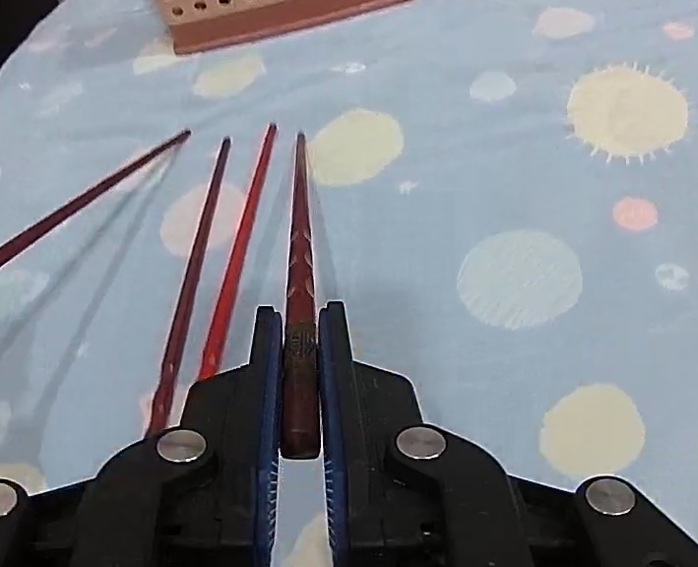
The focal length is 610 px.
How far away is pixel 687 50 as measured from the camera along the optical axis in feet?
0.905

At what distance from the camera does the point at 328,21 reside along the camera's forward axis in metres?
0.375

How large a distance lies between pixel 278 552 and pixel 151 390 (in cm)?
9.1

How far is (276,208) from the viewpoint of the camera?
0.942 ft

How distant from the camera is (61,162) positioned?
362 millimetres

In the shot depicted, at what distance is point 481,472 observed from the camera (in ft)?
0.241

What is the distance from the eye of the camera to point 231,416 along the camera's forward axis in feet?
0.290

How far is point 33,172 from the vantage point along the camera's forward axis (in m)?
0.365

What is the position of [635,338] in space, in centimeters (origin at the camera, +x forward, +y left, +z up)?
(20.3, -10.3, -2.3)

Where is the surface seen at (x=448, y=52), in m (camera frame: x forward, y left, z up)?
(0.326, -0.058, 0.129)

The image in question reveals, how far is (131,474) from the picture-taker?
7.0cm

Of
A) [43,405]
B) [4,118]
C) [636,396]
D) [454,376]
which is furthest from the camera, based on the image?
[4,118]

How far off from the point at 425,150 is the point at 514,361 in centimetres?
11.9

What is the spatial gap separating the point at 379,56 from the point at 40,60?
1.100 feet

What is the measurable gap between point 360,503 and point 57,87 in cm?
46.4

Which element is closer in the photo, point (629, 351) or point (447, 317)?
point (629, 351)

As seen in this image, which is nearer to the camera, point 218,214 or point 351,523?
point 351,523

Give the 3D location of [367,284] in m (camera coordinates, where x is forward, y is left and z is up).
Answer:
(0.249, -0.008, -0.001)

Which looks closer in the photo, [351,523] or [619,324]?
[351,523]

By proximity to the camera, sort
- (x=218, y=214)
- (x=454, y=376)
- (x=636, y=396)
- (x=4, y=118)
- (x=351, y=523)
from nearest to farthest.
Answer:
(x=351, y=523), (x=636, y=396), (x=454, y=376), (x=218, y=214), (x=4, y=118)

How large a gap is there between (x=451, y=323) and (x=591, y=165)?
0.098m

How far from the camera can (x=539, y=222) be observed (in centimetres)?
24.5

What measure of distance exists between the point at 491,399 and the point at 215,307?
123 millimetres
